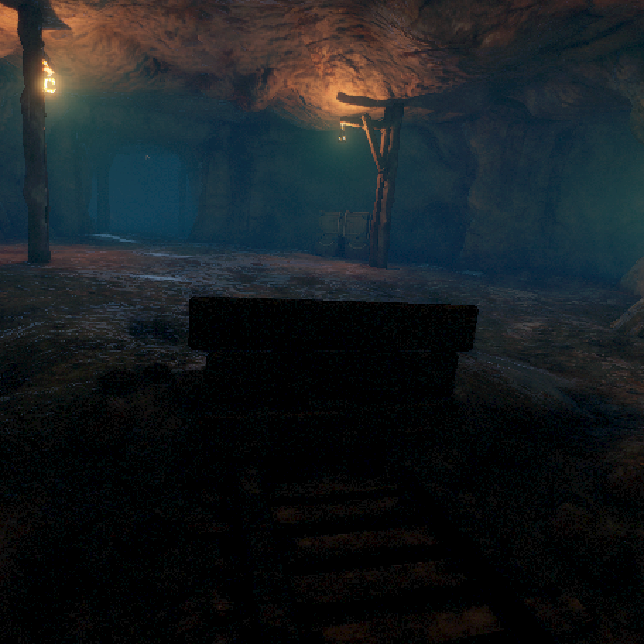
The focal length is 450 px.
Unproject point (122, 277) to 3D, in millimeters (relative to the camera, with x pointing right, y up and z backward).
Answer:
(-3199, 726, -7064)

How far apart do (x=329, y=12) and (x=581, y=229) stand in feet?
39.6

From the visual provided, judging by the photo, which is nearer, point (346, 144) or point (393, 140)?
point (393, 140)

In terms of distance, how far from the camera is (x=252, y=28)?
9.94 meters

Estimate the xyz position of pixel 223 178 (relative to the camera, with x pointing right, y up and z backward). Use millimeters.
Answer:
(-4346, 6336, -19503)

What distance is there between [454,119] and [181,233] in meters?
16.3

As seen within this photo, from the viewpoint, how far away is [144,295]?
601 cm

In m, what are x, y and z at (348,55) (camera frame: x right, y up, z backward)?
(0.60, 6.40, -10.69)

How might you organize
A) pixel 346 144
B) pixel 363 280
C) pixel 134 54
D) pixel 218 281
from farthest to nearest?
pixel 346 144 → pixel 134 54 → pixel 363 280 → pixel 218 281

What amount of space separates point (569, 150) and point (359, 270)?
891 cm

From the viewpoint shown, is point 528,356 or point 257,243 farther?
point 257,243

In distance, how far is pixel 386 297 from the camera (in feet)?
25.8

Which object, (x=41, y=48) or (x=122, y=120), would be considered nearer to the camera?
(x=41, y=48)

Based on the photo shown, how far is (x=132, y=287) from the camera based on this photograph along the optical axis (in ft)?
21.1

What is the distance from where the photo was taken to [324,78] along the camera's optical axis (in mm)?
11867

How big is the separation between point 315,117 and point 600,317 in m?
10.7

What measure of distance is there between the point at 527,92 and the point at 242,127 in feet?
37.0

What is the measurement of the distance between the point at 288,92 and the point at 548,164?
897 centimetres

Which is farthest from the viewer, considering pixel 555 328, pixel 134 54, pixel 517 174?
pixel 517 174

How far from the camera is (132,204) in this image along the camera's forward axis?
27.3 meters

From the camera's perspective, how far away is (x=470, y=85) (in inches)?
462

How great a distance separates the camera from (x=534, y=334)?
5.59m

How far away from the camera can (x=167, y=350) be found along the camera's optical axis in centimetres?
340
